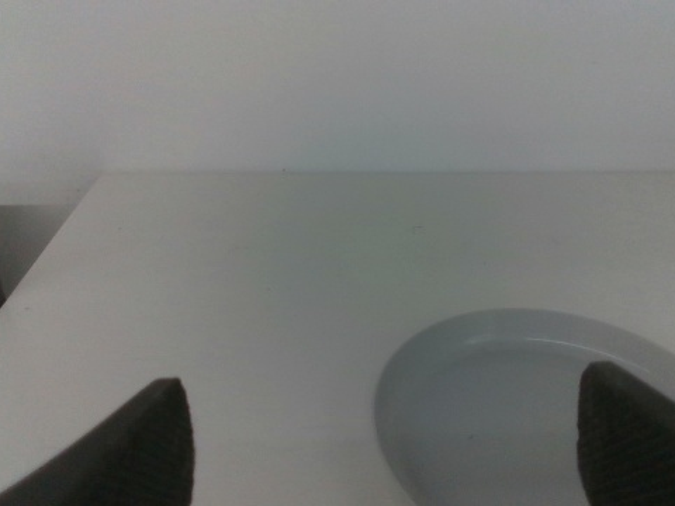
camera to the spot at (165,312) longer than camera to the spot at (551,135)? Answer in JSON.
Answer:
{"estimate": false}
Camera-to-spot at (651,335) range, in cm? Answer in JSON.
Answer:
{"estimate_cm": 39.3}
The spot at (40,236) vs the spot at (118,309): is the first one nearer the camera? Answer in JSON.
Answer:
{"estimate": false}
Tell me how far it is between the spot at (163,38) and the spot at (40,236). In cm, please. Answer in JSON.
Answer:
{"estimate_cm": 25.0}
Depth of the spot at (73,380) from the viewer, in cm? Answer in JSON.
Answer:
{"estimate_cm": 36.9}
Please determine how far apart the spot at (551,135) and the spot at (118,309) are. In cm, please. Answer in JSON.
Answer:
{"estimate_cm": 41.5}
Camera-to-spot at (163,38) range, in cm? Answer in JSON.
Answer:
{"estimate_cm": 56.3}
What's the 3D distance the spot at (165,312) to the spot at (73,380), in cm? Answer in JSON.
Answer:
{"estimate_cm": 7.3}
